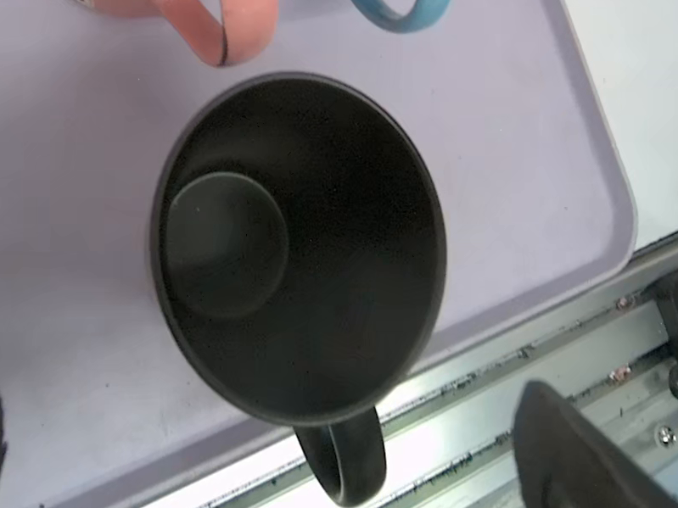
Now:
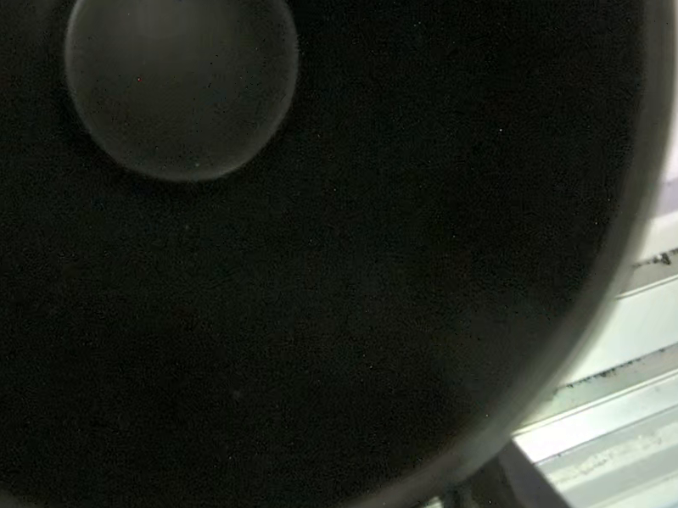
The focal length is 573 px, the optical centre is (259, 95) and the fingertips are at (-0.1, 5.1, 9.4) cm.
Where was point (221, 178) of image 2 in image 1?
[248, 314]
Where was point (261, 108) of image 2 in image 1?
[270, 270]
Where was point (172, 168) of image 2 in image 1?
[224, 311]
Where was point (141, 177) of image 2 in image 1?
[211, 318]
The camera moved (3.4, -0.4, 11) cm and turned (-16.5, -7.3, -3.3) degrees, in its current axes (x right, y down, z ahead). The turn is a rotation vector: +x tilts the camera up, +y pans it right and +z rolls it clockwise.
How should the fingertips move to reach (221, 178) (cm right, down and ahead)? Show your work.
Match in image 1: (248, 314)
Lens distortion: small
With the camera's turn undone = (248, 314) rotated by (16.5, 7.3, 3.3) degrees = (313, 141)
Disparity in x = 313 − 221 = 92 px
Pixels from centre = 313 − 259 = 54 px
Depth = (focal length × move right − pixels from centre × move ahead) ÷ disparity = (573 × 3.4 − 54 × 11) ÷ 92 = (1948.2 − 594) ÷ 92 = 1354.2 ÷ 92 = 14.7 cm
Right of the camera = (x − centre x) × depth ÷ focal length = (221 − 259) × 14.7 ÷ 573 = -1.0 cm
Down from the camera = (y − centre y) × depth ÷ focal length = (178 − 95) × 14.7 ÷ 573 = 2.1 cm
From the fingertips = (right, down, depth) − fingertips = (-1.0, 2.1, 14.7) − (-0.1, 5.1, 9.4) = (-0.9, -3.0, 5.3) cm
Between the fingers? no
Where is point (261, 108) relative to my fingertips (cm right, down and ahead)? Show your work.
Match in image 1: (270, 270)
Lens distortion: small
With the camera's turn undone = (270, 270) rotated by (16.5, 7.3, 3.3) degrees = (337, 103)
Disparity in x = 337 − 261 = 76 px
Pixels from centre = 337 − 259 = 78 px
Depth = (focal length × move right − pixels from centre × move ahead) ÷ disparity = (573 × 3.4 − 78 × 11) ÷ 76 = (1948.2 − 858) ÷ 76 = 1090.2 ÷ 76 = 14.3 cm
Right of the camera = (x − centre x) × depth ÷ focal length = (261 − 259) × 14.3 ÷ 573 = 0.0 cm
Down from the camera = (y − centre y) × depth ÷ focal length = (108 − 95) × 14.3 ÷ 573 = 0.3 cm
From the fingertips = (right, down, depth) − fingertips = (0.0, 0.3, 14.3) − (-0.1, 5.1, 9.4) = (0.1, -4.8, 4.9) cm
Between the fingers? no
